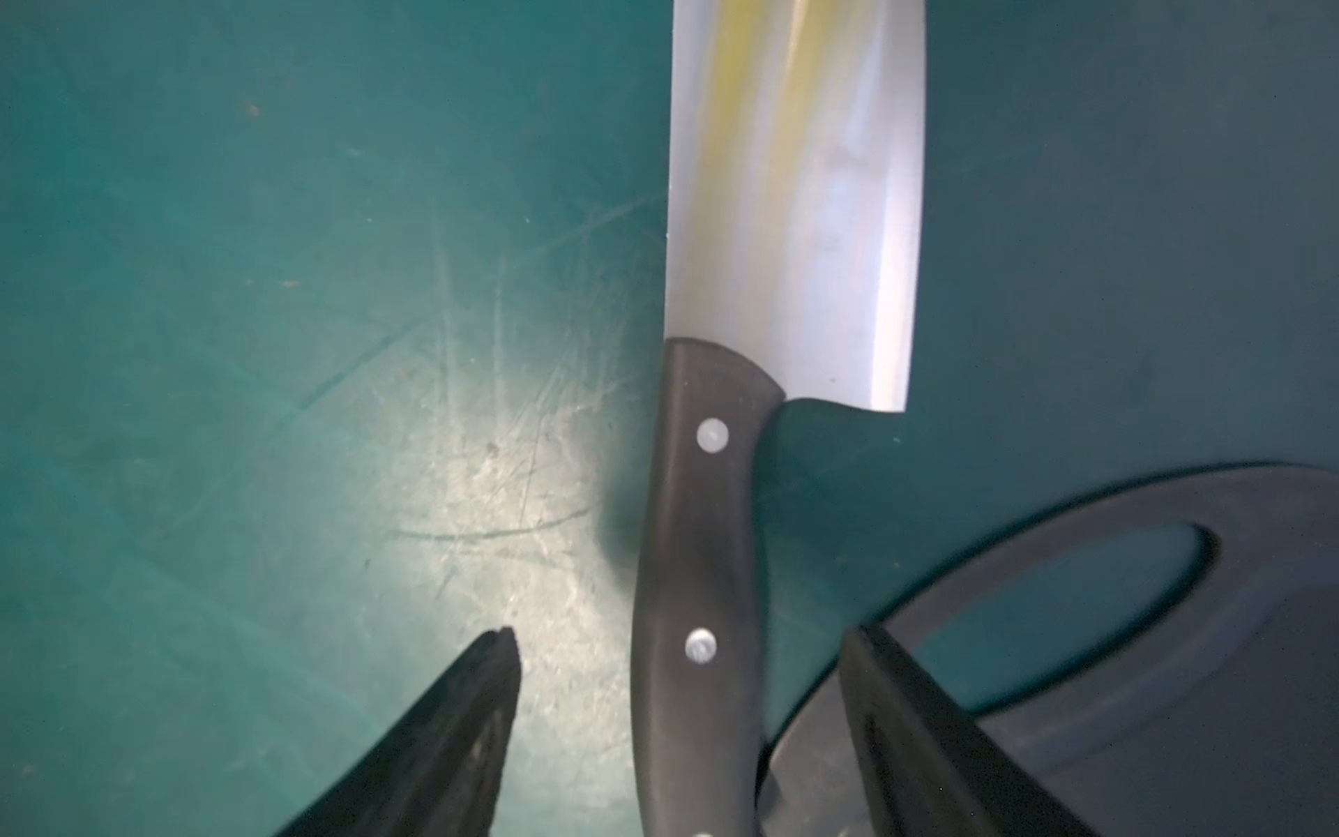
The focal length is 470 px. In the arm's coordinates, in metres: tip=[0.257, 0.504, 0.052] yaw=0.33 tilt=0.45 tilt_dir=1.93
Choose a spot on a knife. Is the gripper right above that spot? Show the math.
Knife: pixel (797, 94)
Going straight down, the gripper lands at: (686, 633)
Gap right in the picture ~ 0.027 m
Gap up in the picture ~ 0.124 m
Picture right, in the arm's axes = (cos(yaw), sin(yaw)) = (cos(0.33), sin(0.33)) = (0.946, 0.324)
Picture up, in the arm's axes = (-sin(yaw), cos(yaw)) = (-0.324, 0.946)
Move = gap right * picture right + gap up * picture up = 0.027 * (0.946, 0.324) + 0.124 * (-0.324, 0.946) = (-0.015, 0.126) m
New position = tip + move = (0.257, 0.504) + (-0.015, 0.126) = (0.242, 0.630) m
Distance to move = sqrt((-0.015)**2 + 0.126**2) = 0.127 m
Lined up (within 0.02 m)? 0.127 >= 0.02, so no
